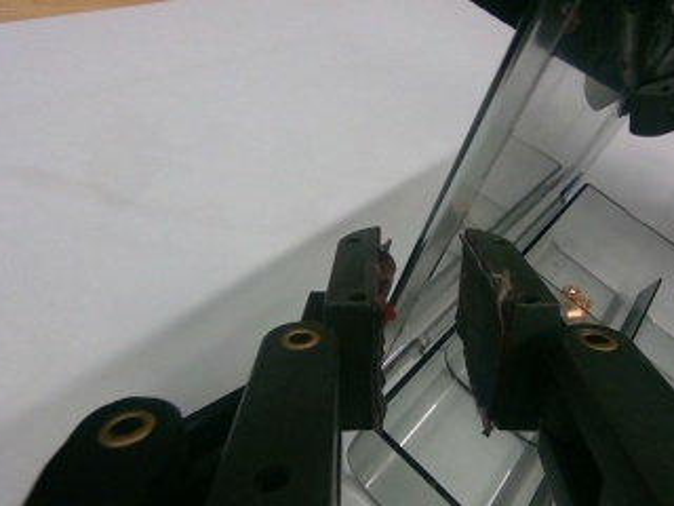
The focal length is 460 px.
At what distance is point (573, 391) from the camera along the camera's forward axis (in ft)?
0.197

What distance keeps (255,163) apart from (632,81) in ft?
0.609

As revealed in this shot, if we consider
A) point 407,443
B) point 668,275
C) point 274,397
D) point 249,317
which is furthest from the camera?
point 668,275

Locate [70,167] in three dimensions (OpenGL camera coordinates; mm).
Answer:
(-124, 40, -225)

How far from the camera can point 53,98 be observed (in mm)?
252

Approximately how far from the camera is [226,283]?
0.661 feet

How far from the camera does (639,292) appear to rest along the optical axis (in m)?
0.235

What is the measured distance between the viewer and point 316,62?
0.332 metres

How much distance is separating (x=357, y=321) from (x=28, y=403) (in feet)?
0.447

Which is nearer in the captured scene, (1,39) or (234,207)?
(234,207)

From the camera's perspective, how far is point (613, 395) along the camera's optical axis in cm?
5.5

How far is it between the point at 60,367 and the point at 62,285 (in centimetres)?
3.5

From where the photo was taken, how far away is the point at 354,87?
1.054 ft

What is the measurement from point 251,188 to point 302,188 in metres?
0.026

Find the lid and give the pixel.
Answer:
(523, 148)

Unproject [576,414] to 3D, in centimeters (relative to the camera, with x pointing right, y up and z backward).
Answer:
(3.2, -2.2, -5.9)

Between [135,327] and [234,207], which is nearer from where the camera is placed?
[135,327]

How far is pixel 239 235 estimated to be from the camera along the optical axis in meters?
0.219
